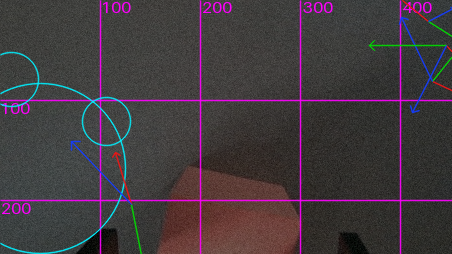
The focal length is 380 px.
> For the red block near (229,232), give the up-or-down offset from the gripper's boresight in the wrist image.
up by 0.008 m
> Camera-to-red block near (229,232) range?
~0.167 m
